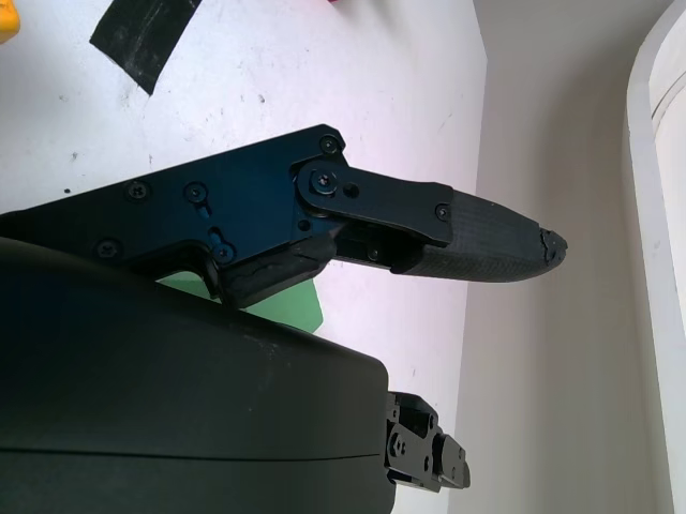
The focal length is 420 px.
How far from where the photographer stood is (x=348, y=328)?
0.358 m

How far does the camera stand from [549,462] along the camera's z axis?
28.15 inches

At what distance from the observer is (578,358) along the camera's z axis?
770 millimetres

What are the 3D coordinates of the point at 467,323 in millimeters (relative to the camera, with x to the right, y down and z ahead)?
(234, 133, 851)

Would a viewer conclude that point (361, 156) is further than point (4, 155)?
Yes

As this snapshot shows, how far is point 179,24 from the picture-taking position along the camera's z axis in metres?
0.205

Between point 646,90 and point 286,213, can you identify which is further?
point 646,90

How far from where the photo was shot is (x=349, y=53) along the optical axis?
36.4 centimetres

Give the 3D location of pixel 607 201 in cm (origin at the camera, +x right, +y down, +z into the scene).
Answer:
(56.5, -12.4, 92.5)

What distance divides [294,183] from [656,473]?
767 mm

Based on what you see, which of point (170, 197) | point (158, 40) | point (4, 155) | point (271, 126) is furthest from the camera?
point (271, 126)

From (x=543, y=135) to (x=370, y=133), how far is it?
83.5 centimetres

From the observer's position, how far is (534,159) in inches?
41.43

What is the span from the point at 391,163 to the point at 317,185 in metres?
0.371

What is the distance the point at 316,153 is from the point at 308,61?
247mm

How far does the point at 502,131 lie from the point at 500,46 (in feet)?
0.687

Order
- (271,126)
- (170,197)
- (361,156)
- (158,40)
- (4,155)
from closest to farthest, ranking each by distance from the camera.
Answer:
(170,197) < (4,155) < (158,40) < (271,126) < (361,156)

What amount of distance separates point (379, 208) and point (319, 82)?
26.3 cm

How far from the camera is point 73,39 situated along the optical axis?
161 mm

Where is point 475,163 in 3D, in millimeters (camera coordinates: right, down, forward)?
(237, -182, 808)

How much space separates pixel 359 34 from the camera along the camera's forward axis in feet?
1.252

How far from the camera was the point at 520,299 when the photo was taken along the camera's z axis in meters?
0.861

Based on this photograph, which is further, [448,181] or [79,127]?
[448,181]
